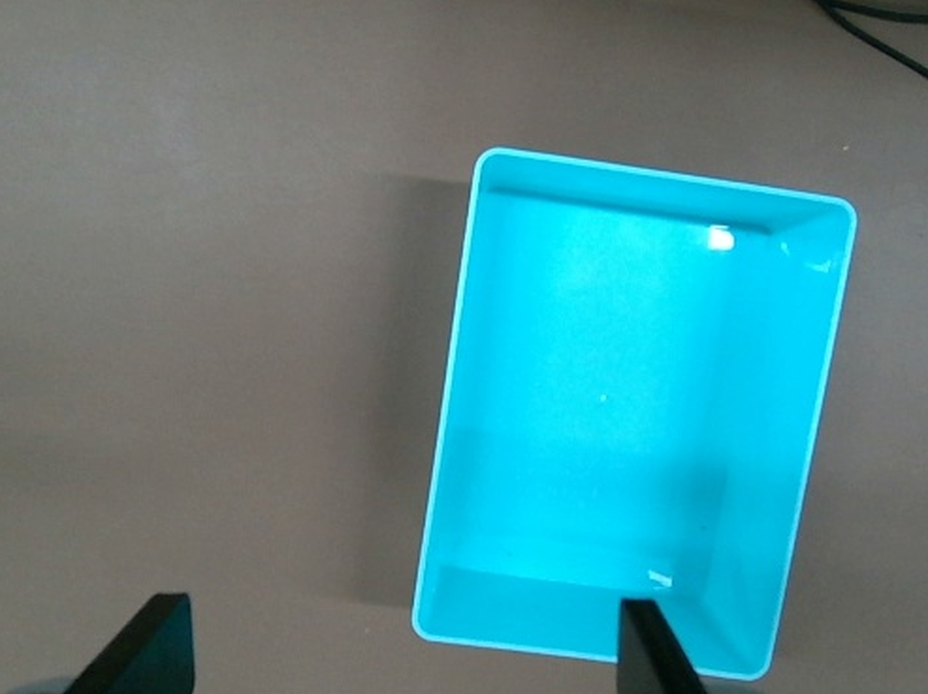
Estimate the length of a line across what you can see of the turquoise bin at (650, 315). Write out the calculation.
Physical size ≈ 25.8 cm
Edges: (445, 390), (812, 444)
Size in the image = √((812 - 445)² + (444 - 390)²) = 371 px
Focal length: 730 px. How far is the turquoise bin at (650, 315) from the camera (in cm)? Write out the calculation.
Distance from the camera = focal length · physical size / size in the image = 730 · 25.8 / 371 = 50.8 cm
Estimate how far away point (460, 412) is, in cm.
56.3
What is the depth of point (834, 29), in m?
0.540
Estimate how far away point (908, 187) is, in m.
0.551
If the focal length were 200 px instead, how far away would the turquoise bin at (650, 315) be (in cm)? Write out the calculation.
Distance from the camera = focal length · physical size / size in the image = 200 · 25.8 / 371 = 13.9 cm
